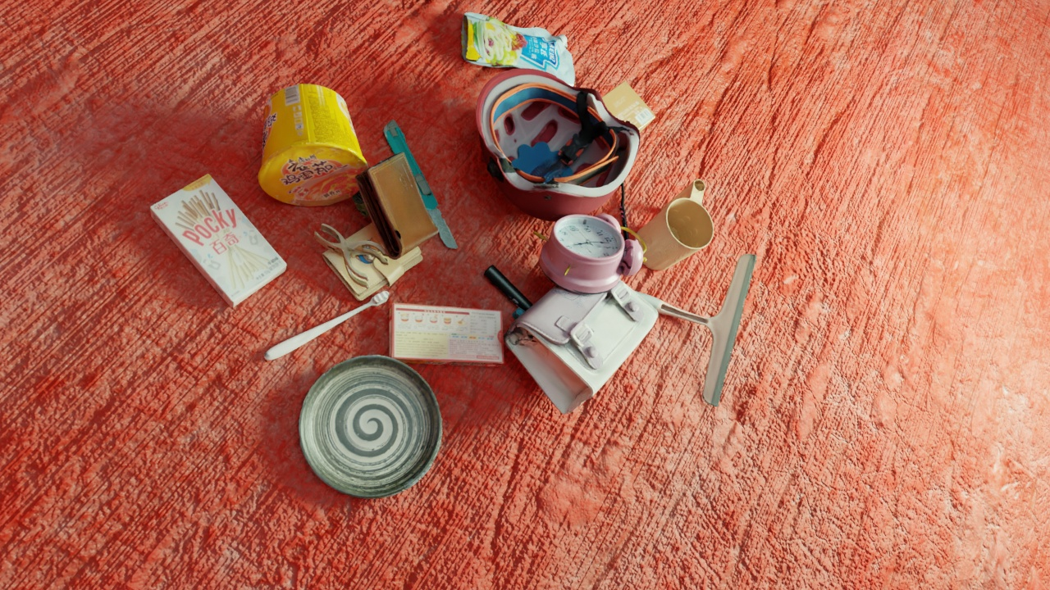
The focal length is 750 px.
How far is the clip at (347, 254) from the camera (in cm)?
98.8
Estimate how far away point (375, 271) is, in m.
1.008
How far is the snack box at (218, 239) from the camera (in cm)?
94.8
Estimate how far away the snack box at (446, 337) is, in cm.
102.0
